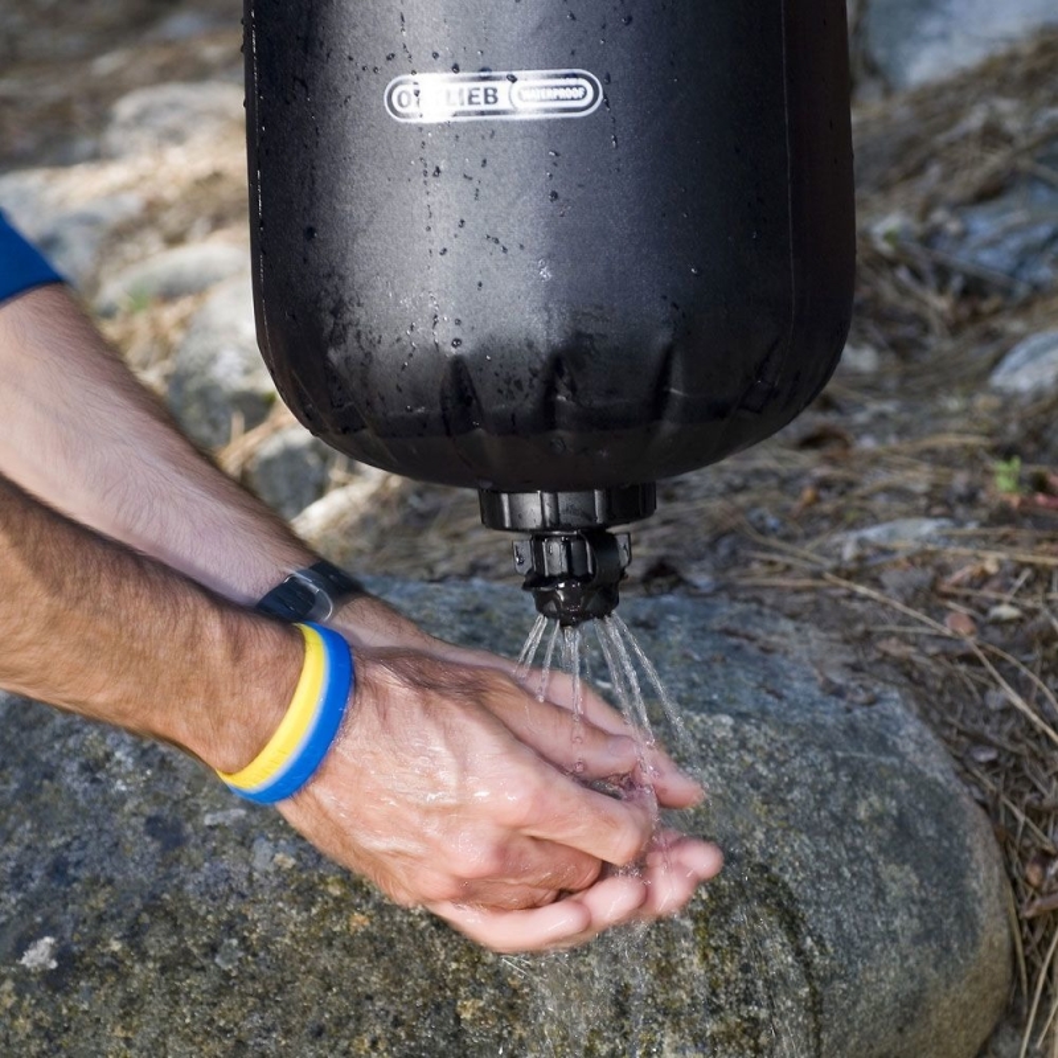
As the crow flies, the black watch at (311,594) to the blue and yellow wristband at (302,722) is 13.4 cm.
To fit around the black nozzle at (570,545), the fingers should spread 5.4 cm.
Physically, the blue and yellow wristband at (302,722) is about 6.4 cm in length.
